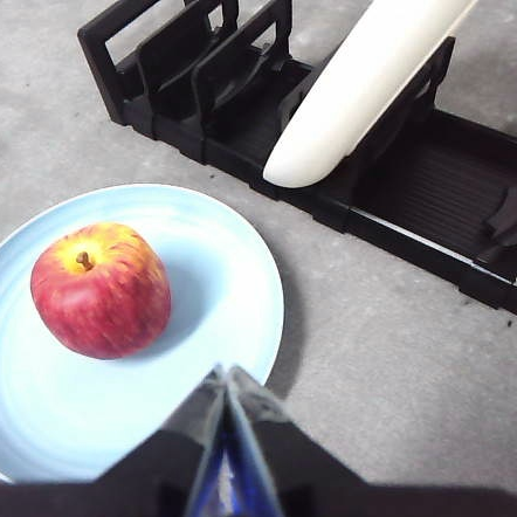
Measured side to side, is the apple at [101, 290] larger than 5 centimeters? yes
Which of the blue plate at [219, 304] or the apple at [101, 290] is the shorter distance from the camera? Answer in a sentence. Out of the blue plate at [219, 304] and the apple at [101, 290], closest to the camera is the apple.
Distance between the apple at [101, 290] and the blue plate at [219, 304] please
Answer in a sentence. The apple at [101, 290] and the blue plate at [219, 304] are 86 millimeters apart.
